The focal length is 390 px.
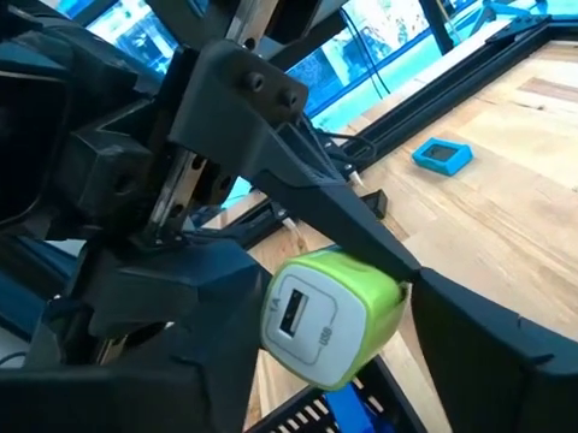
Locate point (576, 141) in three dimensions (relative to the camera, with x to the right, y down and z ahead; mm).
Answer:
(252, -66, 328)

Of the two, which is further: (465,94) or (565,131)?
(465,94)

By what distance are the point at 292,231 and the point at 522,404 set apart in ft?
1.468

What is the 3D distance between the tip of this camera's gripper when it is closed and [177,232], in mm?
68

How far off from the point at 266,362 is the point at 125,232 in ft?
0.857

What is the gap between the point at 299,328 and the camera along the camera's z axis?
92 mm

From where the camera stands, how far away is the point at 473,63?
523 millimetres

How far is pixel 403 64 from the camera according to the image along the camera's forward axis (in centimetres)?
302.0

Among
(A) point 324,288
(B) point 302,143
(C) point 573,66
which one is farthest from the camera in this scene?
(C) point 573,66

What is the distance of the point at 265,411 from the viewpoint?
1.037 ft

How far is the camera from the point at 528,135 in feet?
1.217

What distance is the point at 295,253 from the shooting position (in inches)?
18.21

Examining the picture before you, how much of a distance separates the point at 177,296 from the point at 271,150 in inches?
2.10

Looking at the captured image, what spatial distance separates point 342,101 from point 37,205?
3.186 metres

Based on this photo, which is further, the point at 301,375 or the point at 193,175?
the point at 193,175

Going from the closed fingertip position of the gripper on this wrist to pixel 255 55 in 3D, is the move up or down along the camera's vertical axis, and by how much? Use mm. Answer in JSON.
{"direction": "up", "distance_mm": 64}

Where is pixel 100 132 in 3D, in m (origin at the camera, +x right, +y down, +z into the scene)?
(-0.054, -0.024, 0.114)

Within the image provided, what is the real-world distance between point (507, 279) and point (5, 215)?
0.947 feet

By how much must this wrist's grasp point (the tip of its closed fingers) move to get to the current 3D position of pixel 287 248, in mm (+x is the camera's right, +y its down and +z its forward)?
(-17, 21, 374)

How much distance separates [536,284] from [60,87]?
0.285 meters

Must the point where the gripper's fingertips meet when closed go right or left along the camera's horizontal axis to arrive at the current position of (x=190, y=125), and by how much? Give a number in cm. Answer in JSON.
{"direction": "left", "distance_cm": 4.2}

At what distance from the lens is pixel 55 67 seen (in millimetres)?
99

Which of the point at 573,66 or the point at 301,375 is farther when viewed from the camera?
the point at 573,66

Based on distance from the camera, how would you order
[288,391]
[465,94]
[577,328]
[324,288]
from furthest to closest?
[465,94] > [288,391] > [577,328] > [324,288]

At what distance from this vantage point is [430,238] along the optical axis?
347 mm

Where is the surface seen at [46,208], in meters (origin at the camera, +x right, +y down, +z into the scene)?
(-0.071, -0.002, 0.117)

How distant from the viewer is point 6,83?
0.295ft
